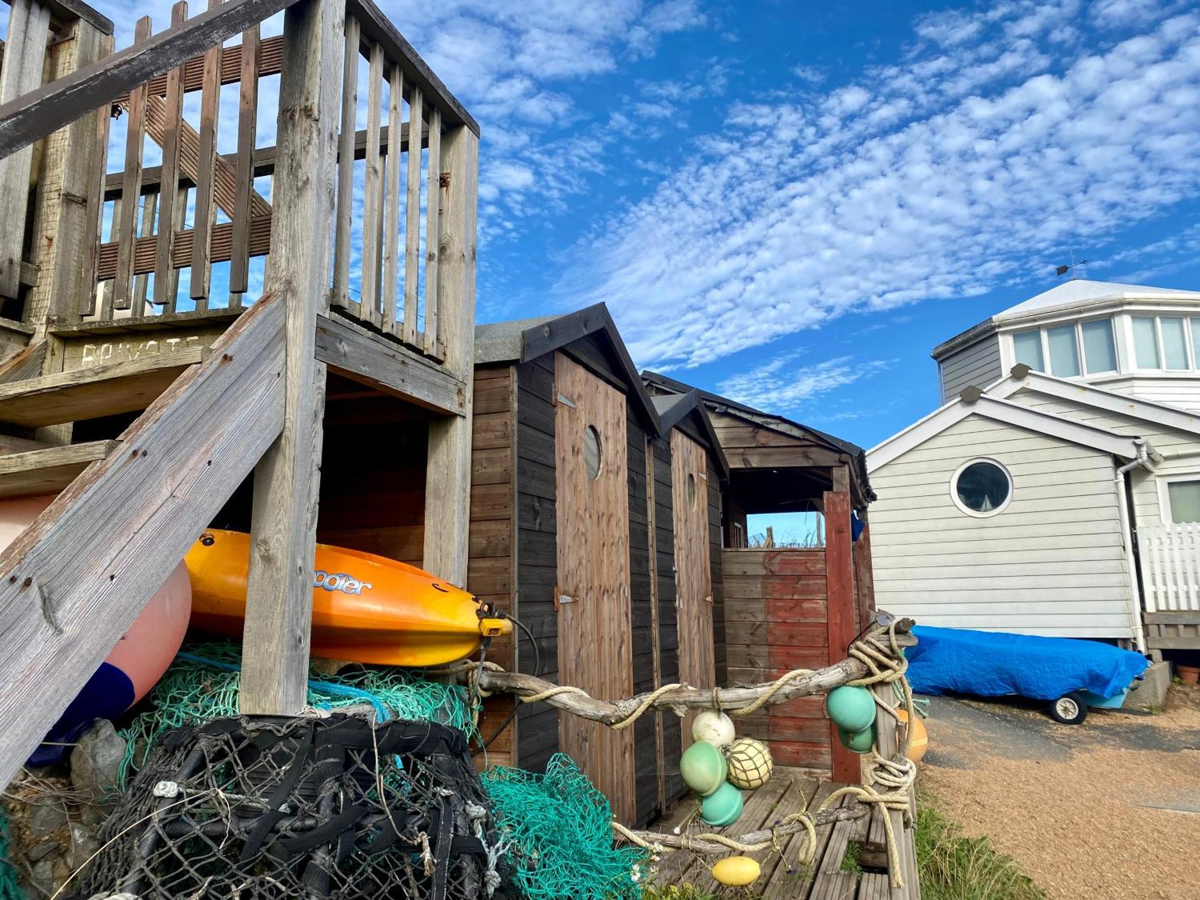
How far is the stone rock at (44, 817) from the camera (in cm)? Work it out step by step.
Endpoints: (47, 795), (47, 837)
True size ≈ 11.5 cm
Size in the image = 837 − 795 = 42 px
Focal length ≈ 850 px
Distance from the camera = focal length × true size / size in the image = 850 × 11.5 / 42 = 232.7 cm
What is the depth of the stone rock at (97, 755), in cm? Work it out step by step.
Endpoints: (106, 719), (86, 797)
True size ≈ 23.6 cm
Size in the image = √((106 − 86)² + (797 − 719)²) = 81 px
Distance from the camera = focal length × true size / size in the image = 850 × 23.6 / 81 = 247.7 cm
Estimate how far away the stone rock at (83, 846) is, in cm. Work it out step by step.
Endpoints: (80, 822), (75, 870)
True size ≈ 13.3 cm
Size in the image = √((80 − 75)² + (870 − 822)²) = 48 px
Distance from the camera = focal length × true size / size in the image = 850 × 13.3 / 48 = 235.5 cm
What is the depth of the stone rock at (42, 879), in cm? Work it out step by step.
Endpoints: (47, 859), (48, 899)
True size ≈ 11.0 cm
Size in the image = √((48 − 47)² + (899 − 859)²) = 40 px
Distance from the camera = focal length × true size / size in the image = 850 × 11.0 / 40 = 233.8 cm
